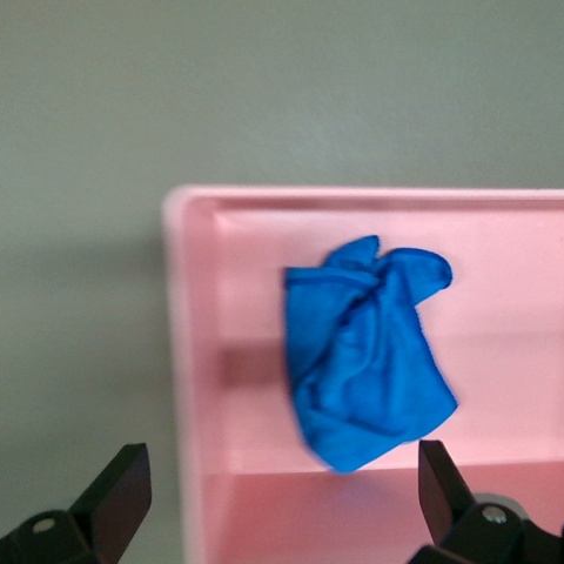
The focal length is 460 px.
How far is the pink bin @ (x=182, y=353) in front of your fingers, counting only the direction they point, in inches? 3.6
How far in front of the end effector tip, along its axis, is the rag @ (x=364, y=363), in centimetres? 16.1
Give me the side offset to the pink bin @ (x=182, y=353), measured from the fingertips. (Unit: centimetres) 6.1 left
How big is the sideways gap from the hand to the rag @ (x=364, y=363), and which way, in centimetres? 4.8 right
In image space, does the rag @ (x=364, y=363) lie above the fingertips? yes
